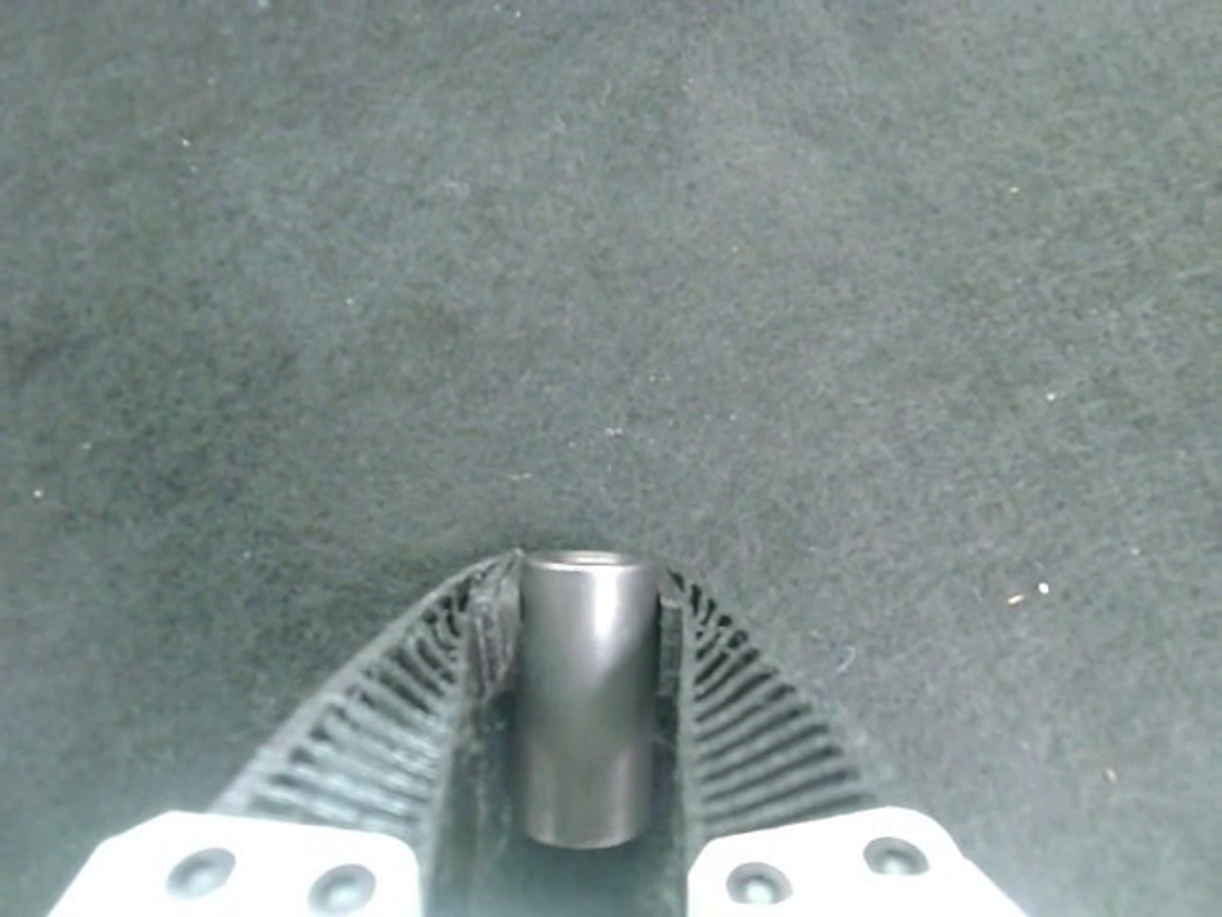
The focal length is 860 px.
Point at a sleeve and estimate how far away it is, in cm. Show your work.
Location: (587, 709)
Edge pixels: (582, 849), (591, 553)
Size in the image = √((591 − 582)² + (849 − 553)²) = 296 px
Real size ≈ 3.6 cm
Depth = focal length × real size ÷ size in the image = 860 × 3.6 ÷ 296 = 10.5 cm
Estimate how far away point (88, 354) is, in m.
0.146
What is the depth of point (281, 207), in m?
0.148
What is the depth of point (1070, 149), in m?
0.135
